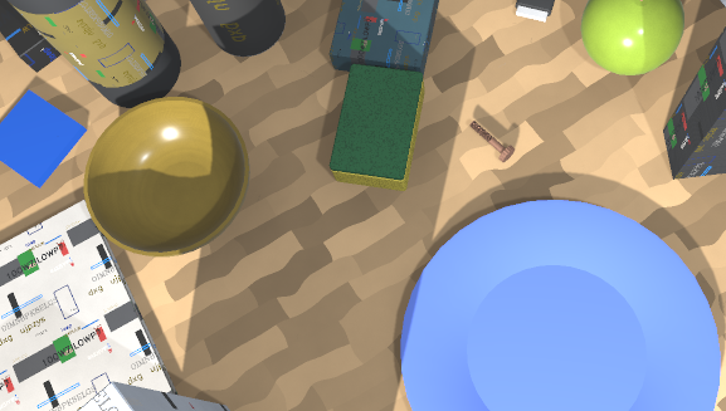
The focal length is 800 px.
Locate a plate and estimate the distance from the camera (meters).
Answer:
[560, 357], 0.578 meters

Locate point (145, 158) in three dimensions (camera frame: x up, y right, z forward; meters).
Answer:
(0.038, -0.178, 0.663)

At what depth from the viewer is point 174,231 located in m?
0.646

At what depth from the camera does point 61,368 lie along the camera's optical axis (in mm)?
616

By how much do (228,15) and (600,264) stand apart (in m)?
0.343

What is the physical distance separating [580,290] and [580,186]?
0.084 m

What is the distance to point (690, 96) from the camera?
55.0cm

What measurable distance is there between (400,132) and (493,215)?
9.6 cm

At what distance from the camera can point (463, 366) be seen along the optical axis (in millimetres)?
583

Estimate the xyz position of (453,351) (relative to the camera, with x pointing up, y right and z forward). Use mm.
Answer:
(-108, 67, 586)

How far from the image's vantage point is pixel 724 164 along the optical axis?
1.921 ft

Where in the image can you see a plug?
[535, 0]

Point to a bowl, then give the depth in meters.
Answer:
(166, 177), 0.662 meters

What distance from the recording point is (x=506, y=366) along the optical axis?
1.905 ft

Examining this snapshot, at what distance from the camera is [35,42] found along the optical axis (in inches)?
27.04

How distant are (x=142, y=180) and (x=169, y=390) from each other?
17.5 cm

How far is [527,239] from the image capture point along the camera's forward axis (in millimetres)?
601
